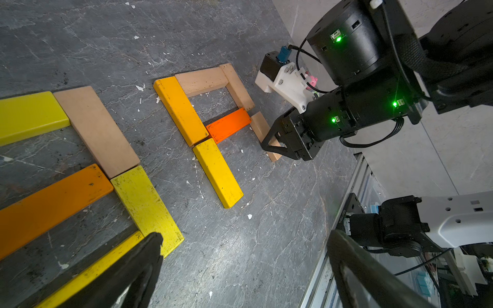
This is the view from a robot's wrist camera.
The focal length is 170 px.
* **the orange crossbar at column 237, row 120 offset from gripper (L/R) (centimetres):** left 1.4
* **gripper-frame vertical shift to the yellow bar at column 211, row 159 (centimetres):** down 3.2
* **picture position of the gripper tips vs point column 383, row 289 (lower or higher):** higher
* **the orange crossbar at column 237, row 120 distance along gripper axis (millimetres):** 212
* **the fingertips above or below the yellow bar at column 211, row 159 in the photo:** below
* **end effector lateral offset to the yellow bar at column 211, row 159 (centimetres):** left 4.6
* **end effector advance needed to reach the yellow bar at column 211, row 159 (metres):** 0.140
